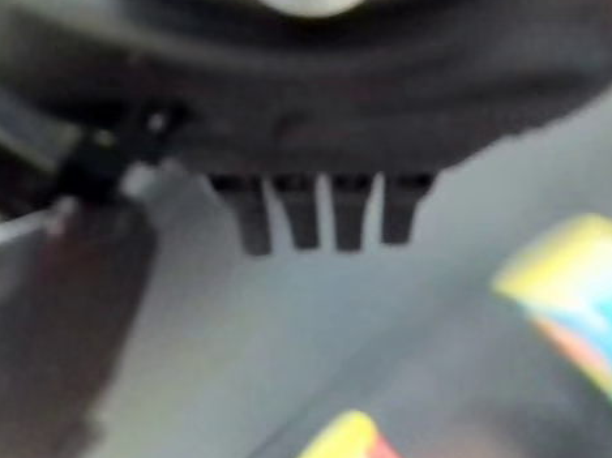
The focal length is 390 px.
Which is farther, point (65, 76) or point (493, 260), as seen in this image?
point (493, 260)

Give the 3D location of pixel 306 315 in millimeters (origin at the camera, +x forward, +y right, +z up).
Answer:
(410, 0, -91)

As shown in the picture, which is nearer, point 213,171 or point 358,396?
point 213,171

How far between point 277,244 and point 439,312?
18.1cm

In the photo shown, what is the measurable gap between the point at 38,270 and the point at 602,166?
16.84 inches

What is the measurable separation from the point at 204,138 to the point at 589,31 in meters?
0.058

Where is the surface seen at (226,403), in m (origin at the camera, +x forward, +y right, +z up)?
(0.429, -0.085, -0.189)

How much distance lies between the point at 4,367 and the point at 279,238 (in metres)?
0.341

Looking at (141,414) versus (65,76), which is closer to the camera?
(65,76)

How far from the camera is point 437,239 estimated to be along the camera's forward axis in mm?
380

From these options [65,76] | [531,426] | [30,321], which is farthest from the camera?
[531,426]

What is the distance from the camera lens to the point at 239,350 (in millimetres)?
427

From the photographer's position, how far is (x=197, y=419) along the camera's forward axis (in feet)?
1.431

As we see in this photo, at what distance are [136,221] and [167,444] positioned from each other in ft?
1.475

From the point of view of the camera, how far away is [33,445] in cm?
9.4

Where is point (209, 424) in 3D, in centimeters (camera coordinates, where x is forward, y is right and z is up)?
(43.3, -10.4, -21.3)

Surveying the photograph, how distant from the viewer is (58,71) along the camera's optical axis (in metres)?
0.056

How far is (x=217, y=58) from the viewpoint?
0.053 m

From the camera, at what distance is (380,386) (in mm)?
390

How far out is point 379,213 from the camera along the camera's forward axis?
392 millimetres

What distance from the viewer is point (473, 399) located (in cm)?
36.9

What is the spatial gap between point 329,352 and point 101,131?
0.373 metres

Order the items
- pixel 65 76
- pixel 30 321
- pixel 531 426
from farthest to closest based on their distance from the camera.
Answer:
pixel 531 426 → pixel 30 321 → pixel 65 76
